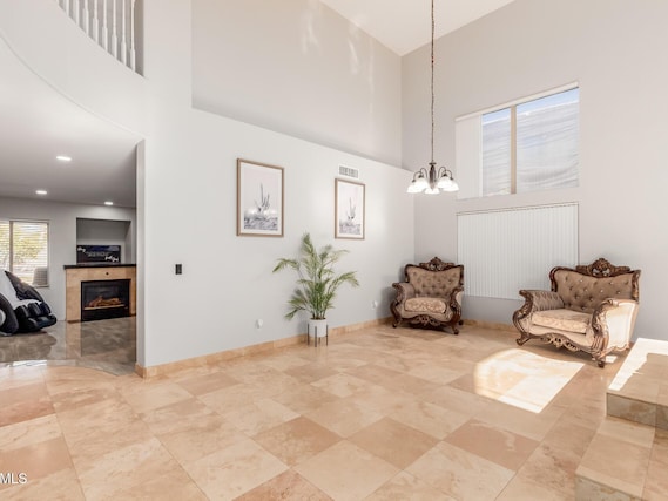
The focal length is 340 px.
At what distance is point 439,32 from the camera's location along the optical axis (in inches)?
261

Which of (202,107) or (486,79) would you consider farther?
(486,79)

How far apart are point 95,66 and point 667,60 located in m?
6.59

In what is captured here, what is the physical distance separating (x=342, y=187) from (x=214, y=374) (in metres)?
3.42

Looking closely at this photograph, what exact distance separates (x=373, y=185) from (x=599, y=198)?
3303 mm

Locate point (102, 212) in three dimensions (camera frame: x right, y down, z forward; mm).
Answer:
(-5255, -850, 7573)

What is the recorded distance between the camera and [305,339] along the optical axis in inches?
199

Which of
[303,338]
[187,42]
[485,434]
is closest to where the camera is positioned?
[485,434]

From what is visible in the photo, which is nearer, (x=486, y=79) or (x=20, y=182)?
(x=20, y=182)

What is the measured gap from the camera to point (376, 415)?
2732 millimetres

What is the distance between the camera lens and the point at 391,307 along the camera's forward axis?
6.11 metres

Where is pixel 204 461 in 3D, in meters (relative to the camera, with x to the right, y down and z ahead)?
(-0.80, 1.30, 2.09)

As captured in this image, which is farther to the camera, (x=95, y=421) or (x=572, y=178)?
(x=572, y=178)

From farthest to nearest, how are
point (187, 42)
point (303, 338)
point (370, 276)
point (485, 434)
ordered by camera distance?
point (370, 276) > point (303, 338) > point (187, 42) > point (485, 434)

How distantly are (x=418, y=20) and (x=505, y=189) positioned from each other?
3.42 m

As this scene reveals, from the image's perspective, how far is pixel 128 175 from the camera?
4.87 metres

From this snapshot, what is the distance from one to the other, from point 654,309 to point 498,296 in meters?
1.92

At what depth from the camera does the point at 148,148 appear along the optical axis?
3.55 m

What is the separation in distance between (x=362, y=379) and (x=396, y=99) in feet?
19.3

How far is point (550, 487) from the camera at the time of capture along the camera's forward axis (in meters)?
1.94

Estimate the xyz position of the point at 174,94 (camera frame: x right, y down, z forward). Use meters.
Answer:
(-1.79, -1.74, 3.76)

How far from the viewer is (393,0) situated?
577 cm

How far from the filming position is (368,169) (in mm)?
6154
